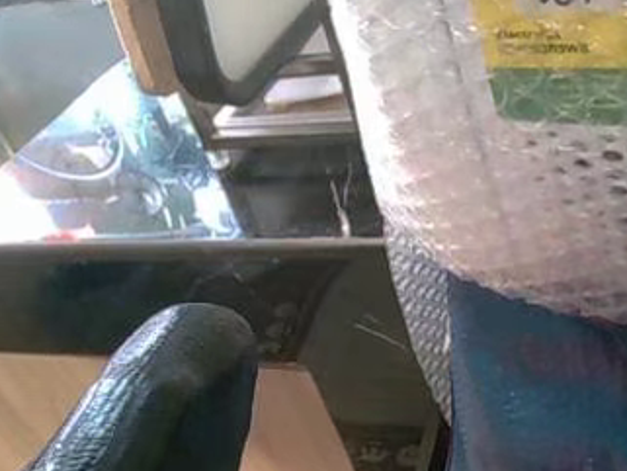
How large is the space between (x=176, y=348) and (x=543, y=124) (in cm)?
11.5

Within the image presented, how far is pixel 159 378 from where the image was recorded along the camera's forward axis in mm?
78

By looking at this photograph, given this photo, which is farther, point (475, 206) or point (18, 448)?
point (18, 448)

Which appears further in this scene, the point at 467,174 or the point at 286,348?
the point at 286,348

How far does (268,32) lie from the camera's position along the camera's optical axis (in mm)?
393

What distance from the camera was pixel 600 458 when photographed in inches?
10.16

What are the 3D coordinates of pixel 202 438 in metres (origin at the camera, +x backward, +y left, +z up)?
(-0.079, 0.011, -0.020)

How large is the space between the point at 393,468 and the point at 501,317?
0.285 metres

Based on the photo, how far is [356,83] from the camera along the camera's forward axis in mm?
216

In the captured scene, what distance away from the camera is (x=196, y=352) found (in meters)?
0.085

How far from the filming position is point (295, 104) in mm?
481

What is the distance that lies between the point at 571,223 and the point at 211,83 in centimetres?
21.7

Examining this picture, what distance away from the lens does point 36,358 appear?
23.35 inches

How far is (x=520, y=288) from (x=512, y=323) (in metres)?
0.031

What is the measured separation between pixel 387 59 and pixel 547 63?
42 millimetres

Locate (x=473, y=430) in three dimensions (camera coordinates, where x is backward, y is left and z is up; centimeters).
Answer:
(-31.4, -6.5, -7.9)

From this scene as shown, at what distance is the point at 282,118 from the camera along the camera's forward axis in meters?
0.472

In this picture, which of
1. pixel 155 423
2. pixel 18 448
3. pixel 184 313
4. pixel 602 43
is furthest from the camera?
pixel 18 448

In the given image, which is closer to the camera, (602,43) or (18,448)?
(602,43)

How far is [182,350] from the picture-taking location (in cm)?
8.3

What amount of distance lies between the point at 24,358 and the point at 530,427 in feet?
1.408

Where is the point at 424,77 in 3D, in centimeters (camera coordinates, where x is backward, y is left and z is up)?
(-18.5, -2.6, 3.7)

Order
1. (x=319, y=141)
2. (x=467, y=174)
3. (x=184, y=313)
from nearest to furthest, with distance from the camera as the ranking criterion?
1. (x=184, y=313)
2. (x=467, y=174)
3. (x=319, y=141)
